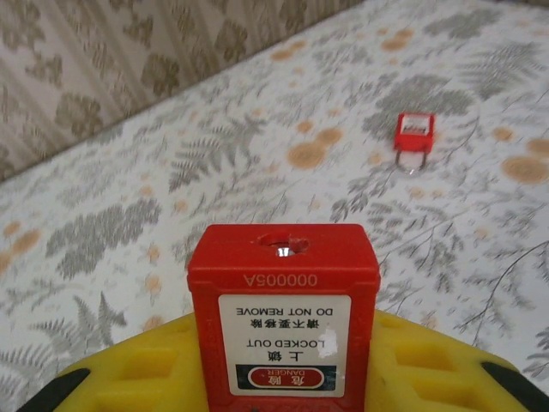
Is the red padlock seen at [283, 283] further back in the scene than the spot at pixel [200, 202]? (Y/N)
N.
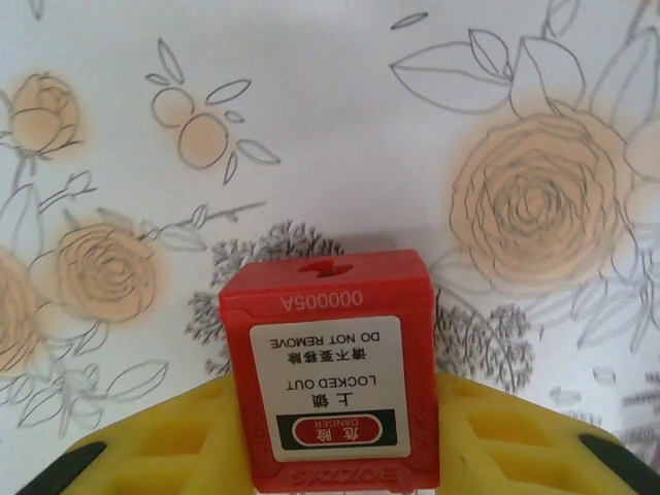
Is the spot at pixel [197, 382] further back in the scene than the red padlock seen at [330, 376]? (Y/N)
Y.
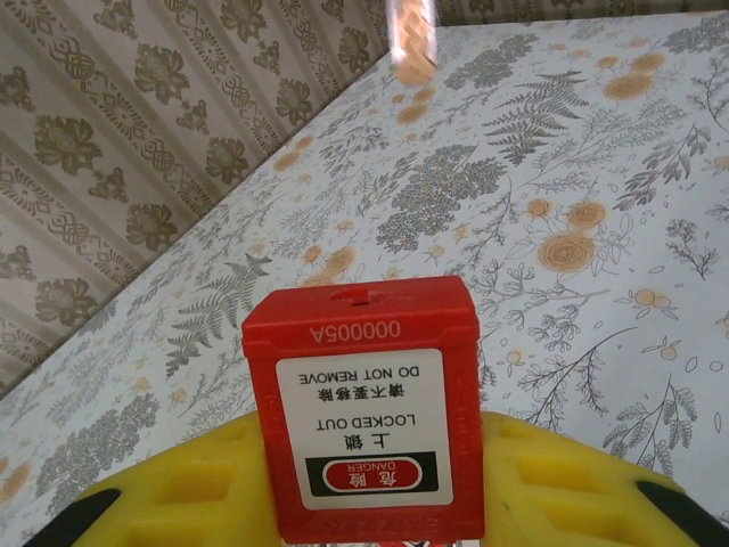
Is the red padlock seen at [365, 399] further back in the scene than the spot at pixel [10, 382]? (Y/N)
N.
